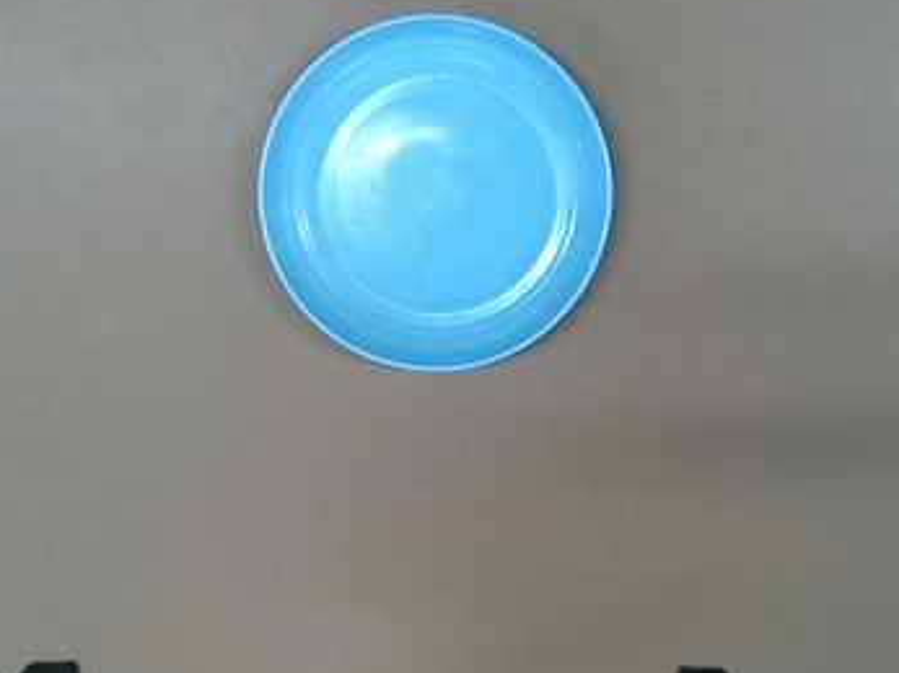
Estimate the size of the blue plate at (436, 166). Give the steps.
Real size: about 19.8 cm
Edges: (436, 16), (436, 368)
Size in pixels = 368 - 16 = 352 px
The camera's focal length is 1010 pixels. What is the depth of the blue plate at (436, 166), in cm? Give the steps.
Depth = focal length * real size / size in pixels = 1010 * 19.8 / 352 = 56.8 cm
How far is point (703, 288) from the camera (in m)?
0.592
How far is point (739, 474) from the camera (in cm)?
61.2
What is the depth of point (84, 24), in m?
0.582
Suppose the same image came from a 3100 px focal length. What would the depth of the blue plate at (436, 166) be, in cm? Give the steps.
Depth = focal length * real size / size in pixels = 3100 * 19.8 / 352 = 174.4 cm
